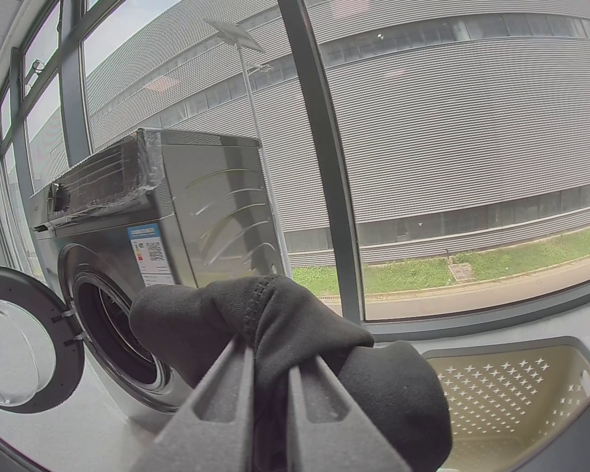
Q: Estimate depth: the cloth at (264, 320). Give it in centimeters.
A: 8.2 cm
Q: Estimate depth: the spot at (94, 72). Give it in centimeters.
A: 97.6 cm
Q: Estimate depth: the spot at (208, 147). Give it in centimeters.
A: 38.6 cm
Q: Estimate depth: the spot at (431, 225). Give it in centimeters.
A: 81.7 cm
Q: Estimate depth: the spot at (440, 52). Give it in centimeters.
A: 59.4 cm
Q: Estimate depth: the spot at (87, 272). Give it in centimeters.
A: 39.2 cm
